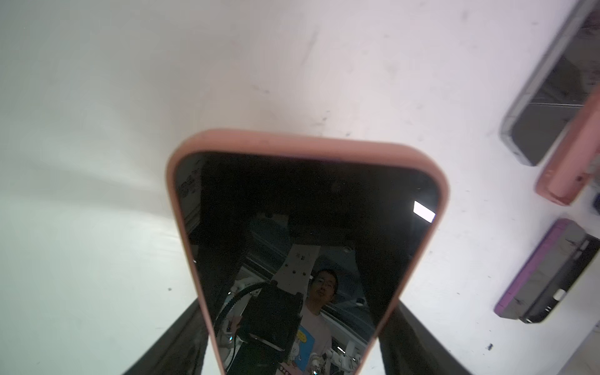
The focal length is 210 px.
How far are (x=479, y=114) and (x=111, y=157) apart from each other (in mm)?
241

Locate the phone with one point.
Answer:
(308, 227)

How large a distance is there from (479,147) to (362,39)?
0.138 m

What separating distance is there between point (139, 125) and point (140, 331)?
0.388 feet

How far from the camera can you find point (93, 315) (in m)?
0.118

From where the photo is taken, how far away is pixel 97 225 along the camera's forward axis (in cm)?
10.5

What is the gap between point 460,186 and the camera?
183 mm

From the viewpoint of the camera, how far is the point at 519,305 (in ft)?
0.970

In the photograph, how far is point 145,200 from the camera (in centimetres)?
10.9

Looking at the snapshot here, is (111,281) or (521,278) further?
(521,278)

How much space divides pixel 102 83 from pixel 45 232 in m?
0.071

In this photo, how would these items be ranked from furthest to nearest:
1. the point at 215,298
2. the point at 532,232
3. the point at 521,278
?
the point at 521,278
the point at 532,232
the point at 215,298

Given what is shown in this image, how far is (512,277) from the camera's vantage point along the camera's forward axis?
0.276m

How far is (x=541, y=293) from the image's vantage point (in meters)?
0.306

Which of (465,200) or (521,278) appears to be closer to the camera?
(465,200)

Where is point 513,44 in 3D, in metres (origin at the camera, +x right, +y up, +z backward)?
(0.158, 0.095, -0.153)

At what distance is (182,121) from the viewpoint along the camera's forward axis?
10.2 centimetres

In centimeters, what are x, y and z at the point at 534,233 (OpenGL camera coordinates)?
(29.0, -5.5, -25.6)
